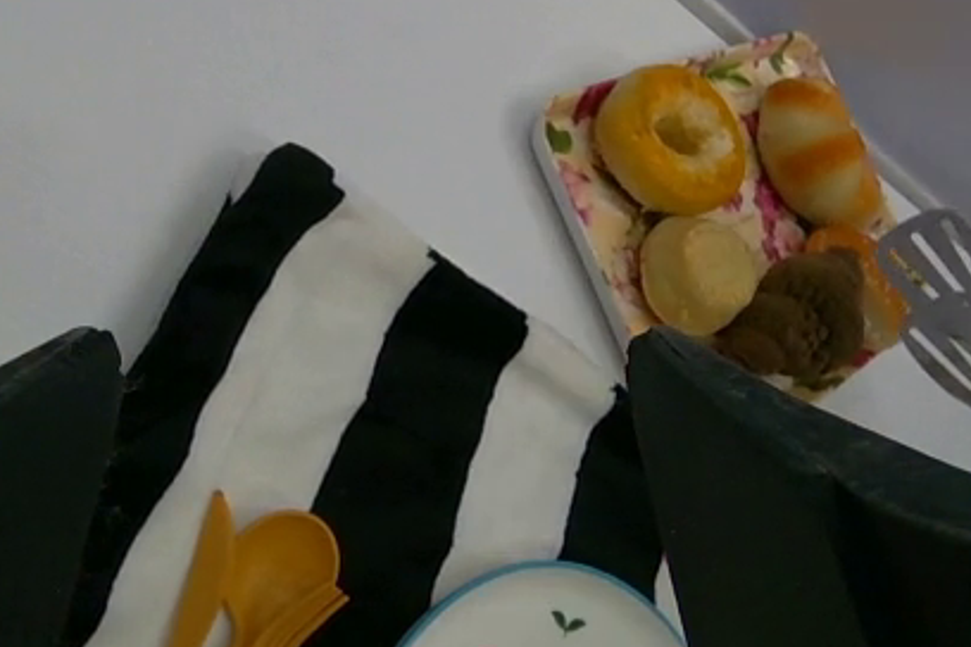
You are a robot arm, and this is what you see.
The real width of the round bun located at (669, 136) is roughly 3 inches.
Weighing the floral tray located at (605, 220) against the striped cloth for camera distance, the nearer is the striped cloth.
